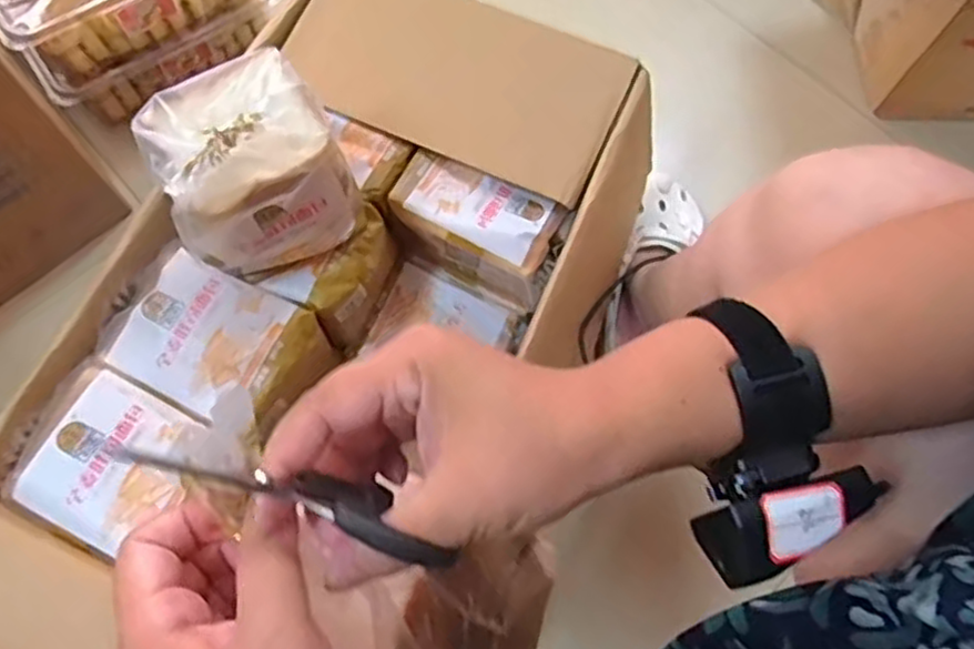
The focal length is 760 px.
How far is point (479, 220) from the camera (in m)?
0.723
